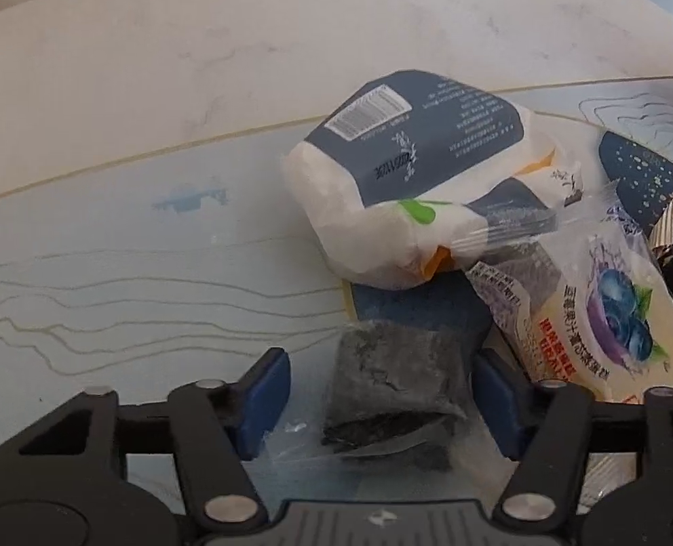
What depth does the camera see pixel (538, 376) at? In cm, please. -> 15.3 cm.
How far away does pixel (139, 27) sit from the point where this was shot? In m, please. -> 0.337 m.
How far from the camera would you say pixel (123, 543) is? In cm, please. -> 5.4 cm.
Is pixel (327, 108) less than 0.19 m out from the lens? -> No.
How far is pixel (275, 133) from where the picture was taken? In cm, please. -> 25.8 cm.
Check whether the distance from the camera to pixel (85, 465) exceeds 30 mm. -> Yes.
